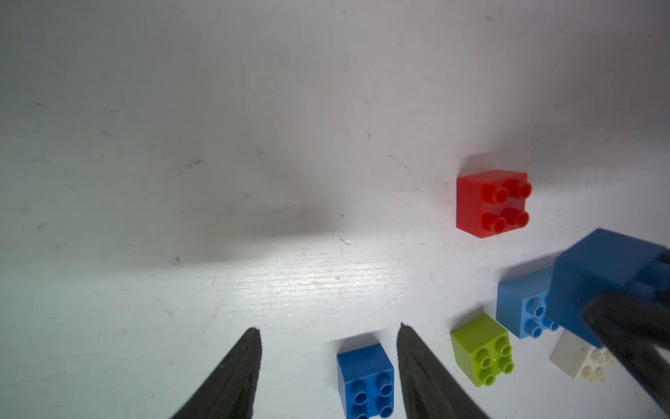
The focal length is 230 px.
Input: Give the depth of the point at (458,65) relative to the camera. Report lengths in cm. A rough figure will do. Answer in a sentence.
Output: The estimated depth of the point at (458,65) from the camera is 12 centimeters.
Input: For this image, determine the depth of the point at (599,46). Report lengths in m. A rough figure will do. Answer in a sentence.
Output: The point at (599,46) lies at roughly 0.14 meters from the camera.
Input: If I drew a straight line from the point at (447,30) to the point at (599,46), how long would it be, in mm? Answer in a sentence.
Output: In the real scene, the point at (447,30) and the point at (599,46) are separated by 108 millimeters, point to point.
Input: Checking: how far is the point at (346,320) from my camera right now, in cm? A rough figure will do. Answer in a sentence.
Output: In camera coordinates, the point at (346,320) has a depth of 15 centimeters.
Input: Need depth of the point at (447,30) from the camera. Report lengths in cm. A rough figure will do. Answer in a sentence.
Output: The z-distance from the camera to the point at (447,30) is 12 centimeters.
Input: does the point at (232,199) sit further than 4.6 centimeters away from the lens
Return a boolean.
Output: True
